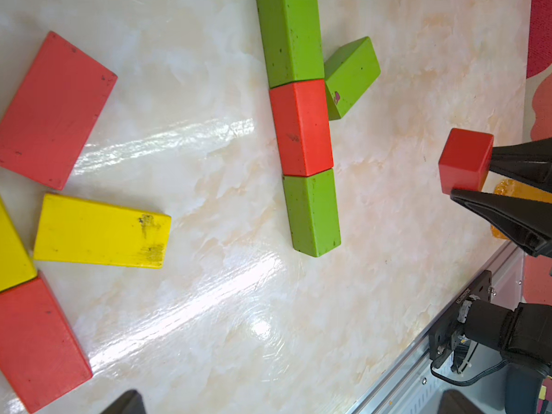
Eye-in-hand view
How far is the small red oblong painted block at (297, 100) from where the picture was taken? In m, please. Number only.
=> 0.209
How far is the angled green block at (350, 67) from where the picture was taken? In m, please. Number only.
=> 0.235
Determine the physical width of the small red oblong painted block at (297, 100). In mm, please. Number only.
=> 39
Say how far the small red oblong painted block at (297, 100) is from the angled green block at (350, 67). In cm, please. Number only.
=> 5.8
